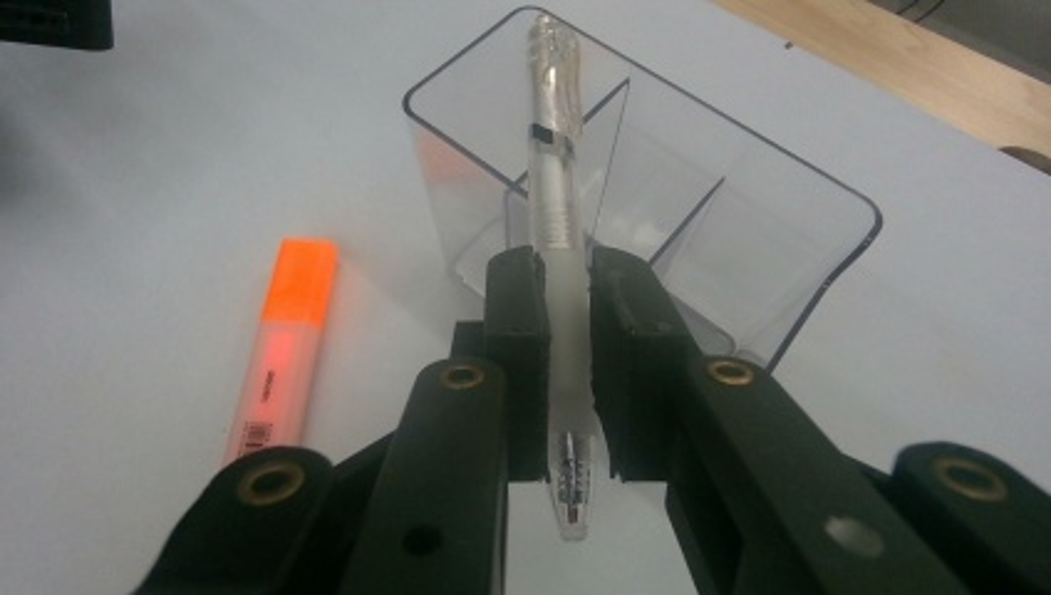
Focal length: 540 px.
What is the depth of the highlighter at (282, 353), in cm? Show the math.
True span ≈ 2.4 cm
Edge pixels: (257, 347), (317, 362)
Span in the image = sqrt((317 - 257)^2 + (362 - 347)^2) = 62 px
Distance = focal length * true span / span in the image = 540 * 2.4 / 62 = 20.9 cm
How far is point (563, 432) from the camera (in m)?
0.089
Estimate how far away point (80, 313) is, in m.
0.235
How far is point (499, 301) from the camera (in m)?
0.088
